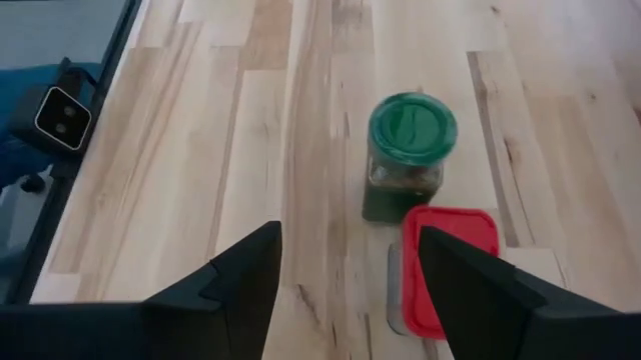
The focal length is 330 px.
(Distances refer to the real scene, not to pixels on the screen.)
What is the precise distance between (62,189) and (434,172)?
314 millimetres

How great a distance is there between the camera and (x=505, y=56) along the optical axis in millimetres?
317

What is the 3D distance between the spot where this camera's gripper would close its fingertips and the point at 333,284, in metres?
0.142

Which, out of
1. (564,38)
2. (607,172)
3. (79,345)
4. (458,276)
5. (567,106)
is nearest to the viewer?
(79,345)

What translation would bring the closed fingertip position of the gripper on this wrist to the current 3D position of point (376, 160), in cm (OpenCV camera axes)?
(1.9, -3.1, 6.6)

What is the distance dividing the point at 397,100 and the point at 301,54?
19.5 cm

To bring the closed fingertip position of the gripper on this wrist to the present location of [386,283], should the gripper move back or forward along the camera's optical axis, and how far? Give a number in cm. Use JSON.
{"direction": "forward", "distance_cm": 12.8}

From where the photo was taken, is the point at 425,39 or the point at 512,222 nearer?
the point at 512,222

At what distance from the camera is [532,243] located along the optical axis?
0.796 feet

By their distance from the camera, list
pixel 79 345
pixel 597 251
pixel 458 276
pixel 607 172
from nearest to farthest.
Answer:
pixel 79 345 → pixel 458 276 → pixel 597 251 → pixel 607 172

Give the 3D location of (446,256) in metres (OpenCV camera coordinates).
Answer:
(0.034, 0.020, 0.087)

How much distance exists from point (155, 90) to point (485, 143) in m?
0.320

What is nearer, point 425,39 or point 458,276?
point 458,276

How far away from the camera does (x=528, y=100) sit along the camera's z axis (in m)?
0.295

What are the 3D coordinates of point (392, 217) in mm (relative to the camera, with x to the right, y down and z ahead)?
(50, 25, 232)

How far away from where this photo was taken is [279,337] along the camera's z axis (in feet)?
0.746

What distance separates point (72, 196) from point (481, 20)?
43.3 centimetres

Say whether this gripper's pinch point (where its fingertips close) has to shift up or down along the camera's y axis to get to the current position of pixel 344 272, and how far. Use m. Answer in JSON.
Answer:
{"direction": "down", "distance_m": 0.049}

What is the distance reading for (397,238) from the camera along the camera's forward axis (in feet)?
0.822

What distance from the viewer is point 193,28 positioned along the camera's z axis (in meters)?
0.362

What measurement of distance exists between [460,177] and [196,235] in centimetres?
22.1

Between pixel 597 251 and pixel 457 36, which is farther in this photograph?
pixel 457 36

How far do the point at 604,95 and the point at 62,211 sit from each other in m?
0.493

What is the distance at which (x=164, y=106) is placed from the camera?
0.319 metres

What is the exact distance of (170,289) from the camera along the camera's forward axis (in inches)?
2.45

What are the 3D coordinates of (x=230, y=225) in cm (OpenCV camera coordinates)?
(-7.4, 3.5, 26.4)

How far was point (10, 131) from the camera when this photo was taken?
255 millimetres
